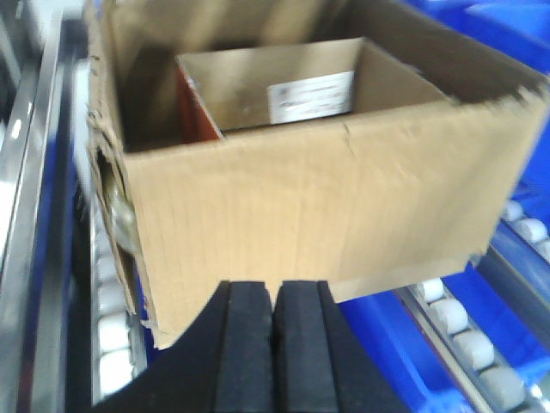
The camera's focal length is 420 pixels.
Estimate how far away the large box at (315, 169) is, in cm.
29.3
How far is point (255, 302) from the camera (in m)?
0.099
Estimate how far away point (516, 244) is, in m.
0.442
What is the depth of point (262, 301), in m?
0.099
